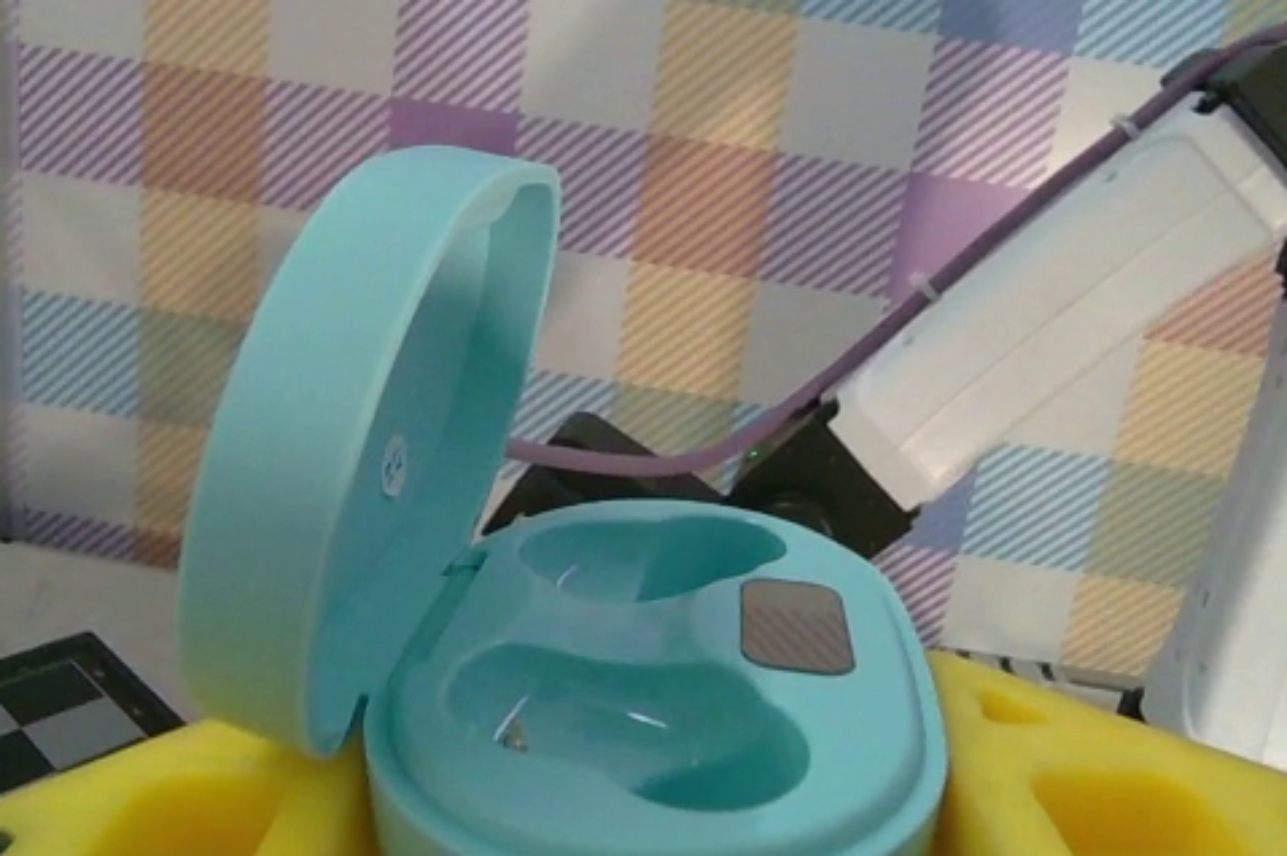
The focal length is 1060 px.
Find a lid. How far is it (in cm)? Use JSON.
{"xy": [380, 370], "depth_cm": 5.8}
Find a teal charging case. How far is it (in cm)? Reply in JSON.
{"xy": [650, 733], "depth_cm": 7.3}
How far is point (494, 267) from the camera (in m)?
0.093
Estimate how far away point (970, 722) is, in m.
0.074
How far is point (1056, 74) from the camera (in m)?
0.680
